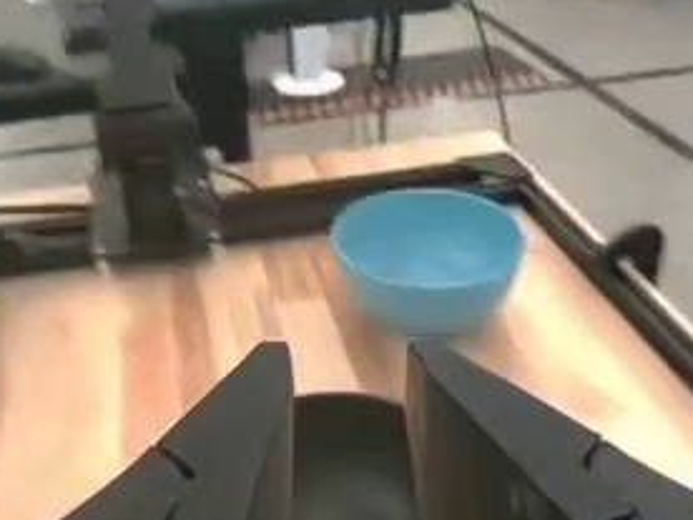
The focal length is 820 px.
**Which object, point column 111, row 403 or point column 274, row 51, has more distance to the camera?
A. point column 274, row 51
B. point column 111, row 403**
A. point column 274, row 51

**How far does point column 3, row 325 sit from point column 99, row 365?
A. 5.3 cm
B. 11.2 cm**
B. 11.2 cm

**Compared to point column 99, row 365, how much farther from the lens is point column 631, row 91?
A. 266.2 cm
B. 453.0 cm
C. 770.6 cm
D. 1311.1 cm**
A. 266.2 cm

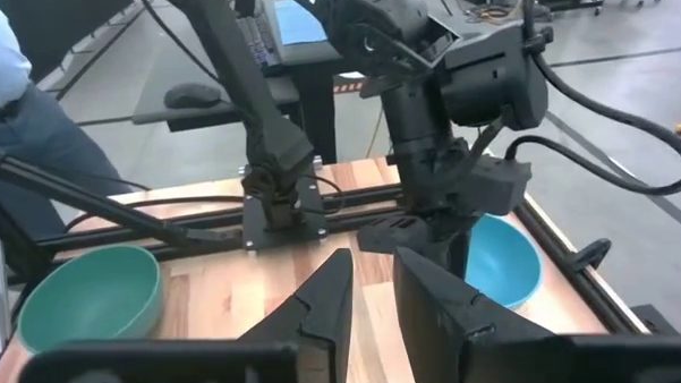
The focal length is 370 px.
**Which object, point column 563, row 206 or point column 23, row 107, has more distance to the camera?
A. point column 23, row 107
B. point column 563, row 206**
B. point column 563, row 206

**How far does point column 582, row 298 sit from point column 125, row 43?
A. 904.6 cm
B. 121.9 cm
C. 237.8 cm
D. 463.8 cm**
D. 463.8 cm

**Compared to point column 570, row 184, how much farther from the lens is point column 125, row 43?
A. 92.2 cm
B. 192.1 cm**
B. 192.1 cm

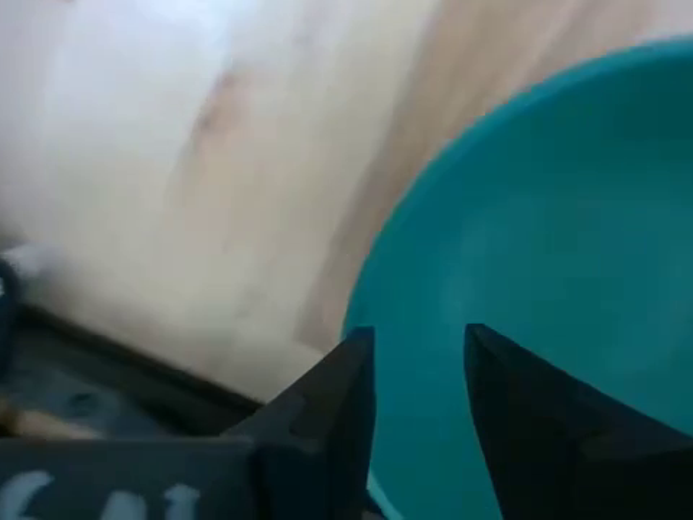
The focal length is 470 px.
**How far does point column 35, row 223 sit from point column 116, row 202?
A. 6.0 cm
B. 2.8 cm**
B. 2.8 cm

